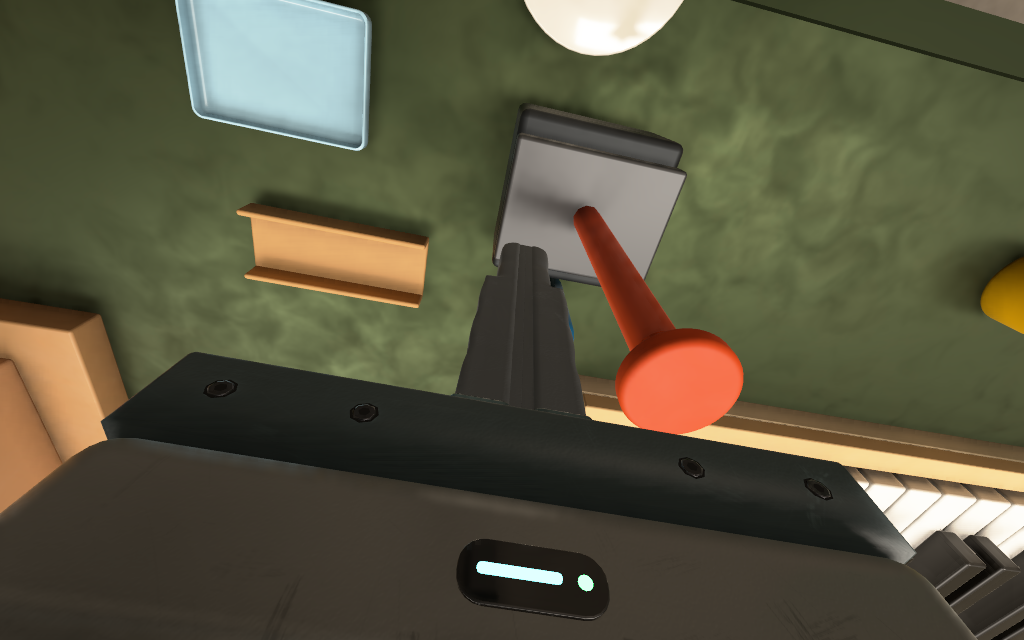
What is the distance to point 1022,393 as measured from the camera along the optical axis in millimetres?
683

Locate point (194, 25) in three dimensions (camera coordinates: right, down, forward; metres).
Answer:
(-0.319, -0.296, 0.420)

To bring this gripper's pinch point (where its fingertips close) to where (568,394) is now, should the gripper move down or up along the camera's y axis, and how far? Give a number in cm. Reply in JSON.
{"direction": "down", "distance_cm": 4.4}

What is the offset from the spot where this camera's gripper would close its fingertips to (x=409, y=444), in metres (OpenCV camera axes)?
(-0.021, 0.046, -0.139)

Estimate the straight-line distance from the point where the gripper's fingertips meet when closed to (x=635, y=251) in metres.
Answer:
0.25

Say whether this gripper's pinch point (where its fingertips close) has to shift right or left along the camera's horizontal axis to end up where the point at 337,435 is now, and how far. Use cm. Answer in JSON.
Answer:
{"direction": "left", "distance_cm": 3.2}

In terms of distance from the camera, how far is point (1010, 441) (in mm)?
739

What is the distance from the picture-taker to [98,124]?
1.537ft

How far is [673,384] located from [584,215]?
0.23m

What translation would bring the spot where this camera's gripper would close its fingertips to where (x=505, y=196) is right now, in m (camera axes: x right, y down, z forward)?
(-0.011, -0.092, 0.191)

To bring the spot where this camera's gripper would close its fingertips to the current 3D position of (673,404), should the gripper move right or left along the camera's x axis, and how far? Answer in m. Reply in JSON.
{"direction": "right", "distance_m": 0.067}

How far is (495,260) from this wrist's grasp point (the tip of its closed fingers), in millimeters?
248

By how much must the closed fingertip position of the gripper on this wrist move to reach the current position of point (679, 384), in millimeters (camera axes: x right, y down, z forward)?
(67, 53, -28)

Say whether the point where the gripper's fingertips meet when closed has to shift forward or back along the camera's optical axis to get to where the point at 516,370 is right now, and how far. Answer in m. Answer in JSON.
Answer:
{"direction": "back", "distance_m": 0.097}

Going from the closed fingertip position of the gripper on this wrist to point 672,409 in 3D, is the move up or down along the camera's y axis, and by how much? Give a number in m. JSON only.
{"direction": "down", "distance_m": 0.066}

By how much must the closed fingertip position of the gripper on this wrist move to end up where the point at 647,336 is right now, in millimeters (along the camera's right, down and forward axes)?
(61, 34, -5)

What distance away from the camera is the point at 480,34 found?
430mm

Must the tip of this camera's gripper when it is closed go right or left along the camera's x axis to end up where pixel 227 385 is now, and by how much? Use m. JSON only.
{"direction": "left", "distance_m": 0.053}
